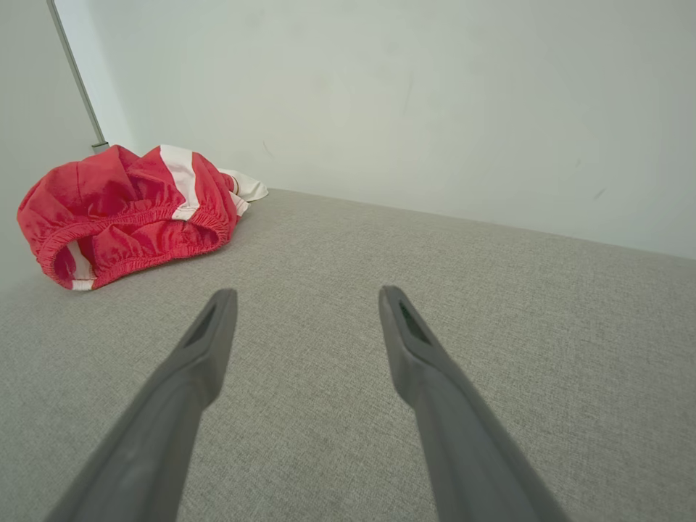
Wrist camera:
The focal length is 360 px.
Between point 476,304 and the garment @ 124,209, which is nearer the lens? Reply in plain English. Looking at the garment @ 124,209 and point 476,304, what sits nearer the lens is point 476,304.
